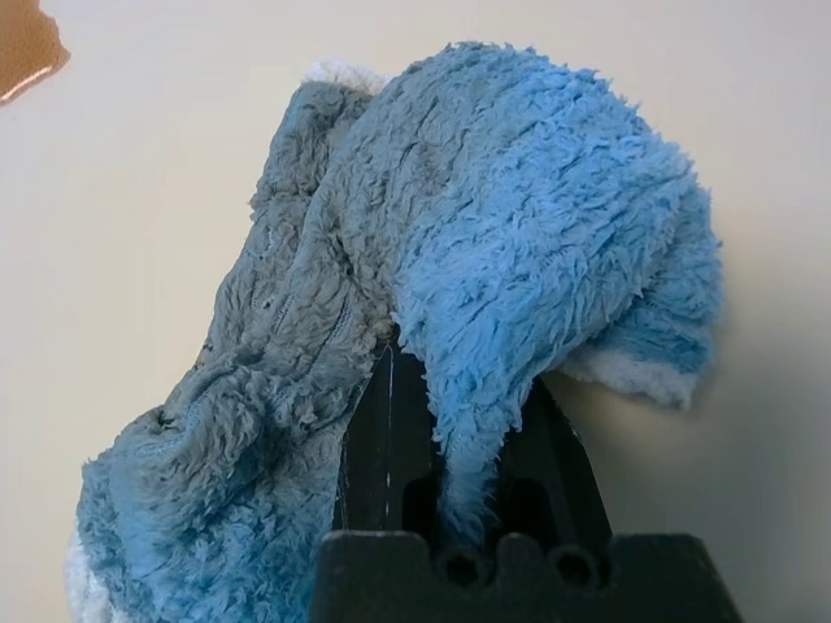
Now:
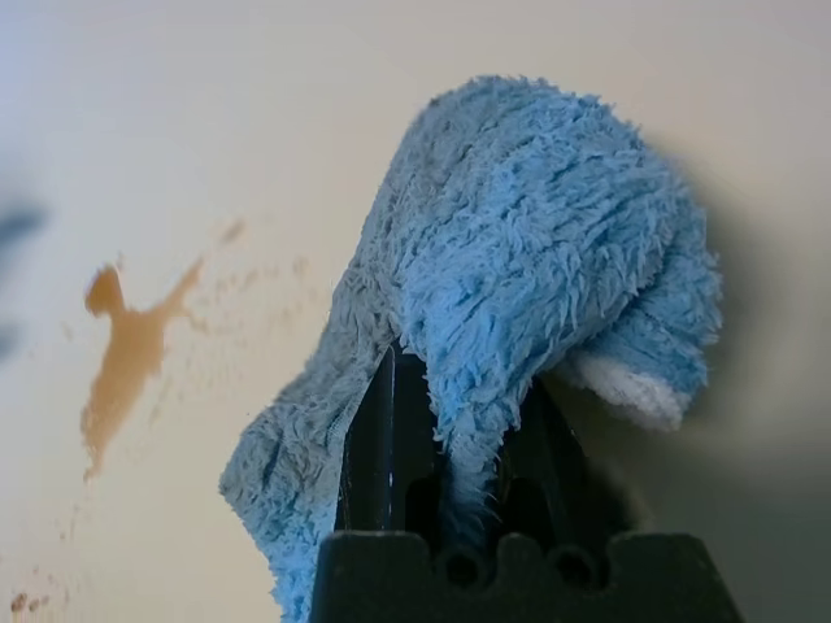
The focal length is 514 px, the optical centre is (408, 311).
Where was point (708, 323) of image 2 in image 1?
moved
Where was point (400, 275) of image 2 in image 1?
moved
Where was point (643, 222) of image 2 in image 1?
moved
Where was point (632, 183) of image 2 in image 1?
moved
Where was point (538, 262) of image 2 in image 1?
moved
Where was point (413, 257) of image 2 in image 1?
moved
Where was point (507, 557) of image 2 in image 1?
on the gripper
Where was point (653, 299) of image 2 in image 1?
moved
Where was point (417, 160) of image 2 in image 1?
moved
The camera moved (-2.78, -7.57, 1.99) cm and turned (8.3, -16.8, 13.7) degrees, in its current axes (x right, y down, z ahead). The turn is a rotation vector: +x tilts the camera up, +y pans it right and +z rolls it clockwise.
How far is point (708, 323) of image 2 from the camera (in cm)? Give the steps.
In image 1: it moved, so can't triangulate
Depth: about 9.4 cm
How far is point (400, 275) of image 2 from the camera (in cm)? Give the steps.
In image 1: it moved, so can't triangulate
Depth: about 10.6 cm
